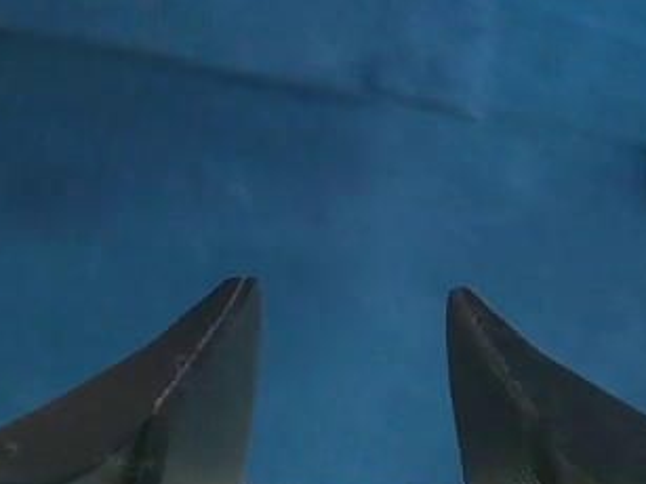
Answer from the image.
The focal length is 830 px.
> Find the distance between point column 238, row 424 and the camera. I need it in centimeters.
Around 12.5 centimeters
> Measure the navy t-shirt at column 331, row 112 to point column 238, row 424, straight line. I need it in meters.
Around 0.074 meters
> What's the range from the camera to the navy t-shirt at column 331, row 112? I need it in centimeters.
Around 17.4 centimeters
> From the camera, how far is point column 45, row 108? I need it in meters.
Around 0.159 meters
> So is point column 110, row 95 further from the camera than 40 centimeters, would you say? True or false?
False
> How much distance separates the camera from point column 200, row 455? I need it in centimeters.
Around 9.8 centimeters
